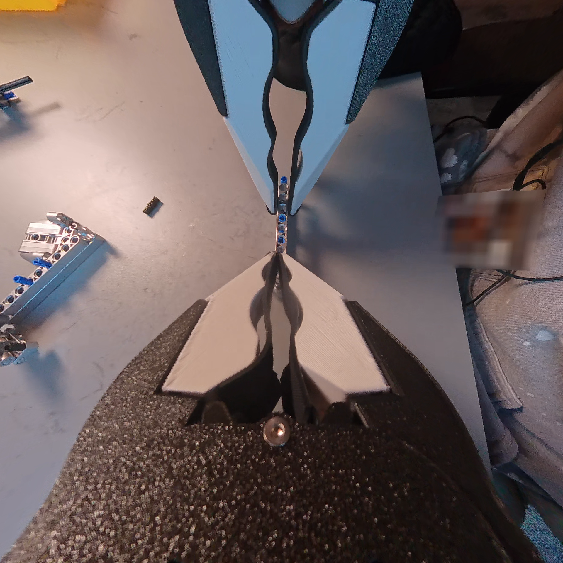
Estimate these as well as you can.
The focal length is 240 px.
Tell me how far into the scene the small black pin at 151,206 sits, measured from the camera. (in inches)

7.5 in

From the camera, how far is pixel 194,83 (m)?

0.225 m

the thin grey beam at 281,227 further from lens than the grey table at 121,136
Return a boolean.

false

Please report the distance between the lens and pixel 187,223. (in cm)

19.1 cm

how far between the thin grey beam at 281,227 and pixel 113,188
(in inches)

6.1 in

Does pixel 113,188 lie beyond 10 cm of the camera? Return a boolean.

true

